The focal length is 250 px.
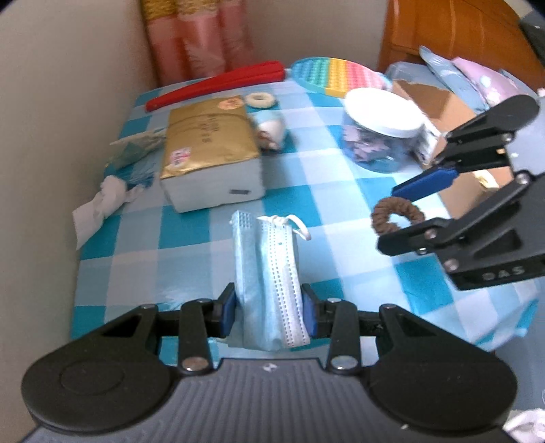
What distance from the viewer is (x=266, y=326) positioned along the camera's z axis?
0.426 ft

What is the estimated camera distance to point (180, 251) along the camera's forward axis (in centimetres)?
23.8

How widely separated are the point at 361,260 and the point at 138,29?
65.5 centimetres

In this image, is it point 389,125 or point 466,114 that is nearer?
point 389,125

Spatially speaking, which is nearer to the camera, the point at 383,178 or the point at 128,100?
the point at 383,178

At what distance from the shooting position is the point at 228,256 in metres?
0.234

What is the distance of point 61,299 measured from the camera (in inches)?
7.42

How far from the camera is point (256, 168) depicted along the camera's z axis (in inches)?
9.15

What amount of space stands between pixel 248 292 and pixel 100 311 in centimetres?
17.6

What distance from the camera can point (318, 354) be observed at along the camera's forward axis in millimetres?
178

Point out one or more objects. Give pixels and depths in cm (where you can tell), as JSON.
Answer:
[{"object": "scrunchie", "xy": [396, 216]}, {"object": "folded blue face mask", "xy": [267, 269], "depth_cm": 13.9}]

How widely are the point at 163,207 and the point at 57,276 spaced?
0.146m

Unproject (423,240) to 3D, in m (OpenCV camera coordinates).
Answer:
(0.083, 0.006, 0.120)

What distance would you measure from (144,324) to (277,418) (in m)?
0.056

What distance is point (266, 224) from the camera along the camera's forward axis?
154 millimetres

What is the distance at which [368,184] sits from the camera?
282mm

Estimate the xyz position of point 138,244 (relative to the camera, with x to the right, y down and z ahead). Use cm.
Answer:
(-13.9, 1.6, 24.3)

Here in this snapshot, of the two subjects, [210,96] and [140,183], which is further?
[210,96]
